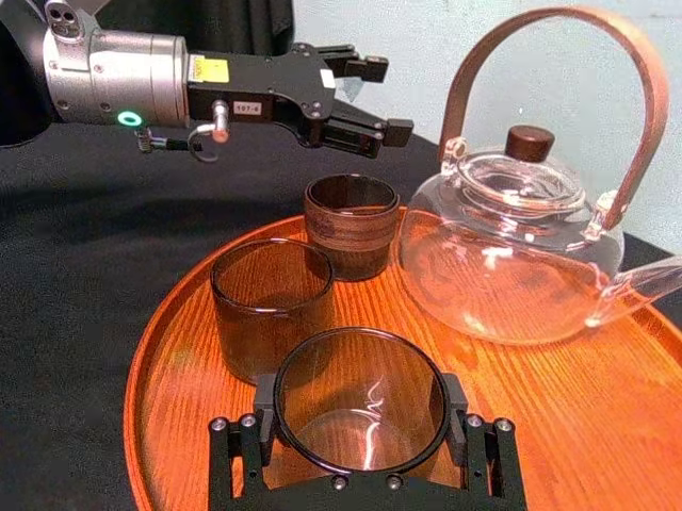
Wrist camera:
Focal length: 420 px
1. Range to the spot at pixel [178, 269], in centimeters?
32.9 centimeters
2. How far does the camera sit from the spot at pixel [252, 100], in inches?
11.0 inches
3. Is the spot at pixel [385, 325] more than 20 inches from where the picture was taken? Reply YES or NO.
NO
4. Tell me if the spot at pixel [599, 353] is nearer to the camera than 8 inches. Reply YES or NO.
NO
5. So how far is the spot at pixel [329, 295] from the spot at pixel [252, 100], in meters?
0.148 meters
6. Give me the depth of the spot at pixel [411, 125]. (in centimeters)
28.7 centimeters
